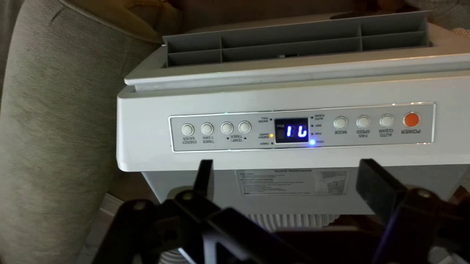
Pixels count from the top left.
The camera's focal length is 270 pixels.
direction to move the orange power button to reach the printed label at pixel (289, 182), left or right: left
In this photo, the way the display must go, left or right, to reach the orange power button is right.
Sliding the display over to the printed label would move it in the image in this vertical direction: down.
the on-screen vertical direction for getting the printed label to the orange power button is up
